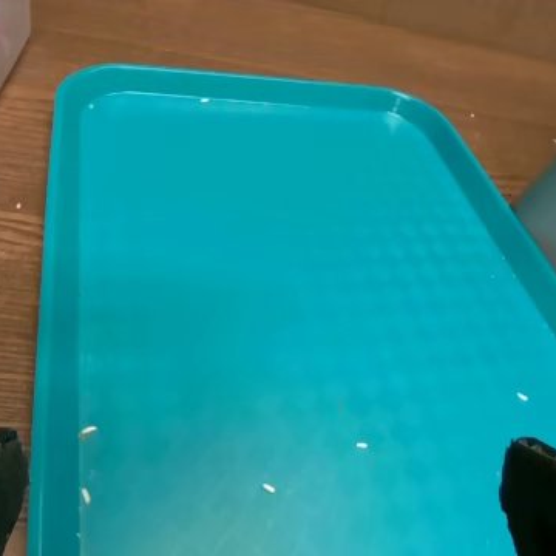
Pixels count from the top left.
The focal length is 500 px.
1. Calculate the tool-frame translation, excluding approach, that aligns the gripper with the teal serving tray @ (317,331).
Right 28 millimetres, then down 69 millimetres.
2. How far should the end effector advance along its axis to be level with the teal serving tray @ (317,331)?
156 millimetres.
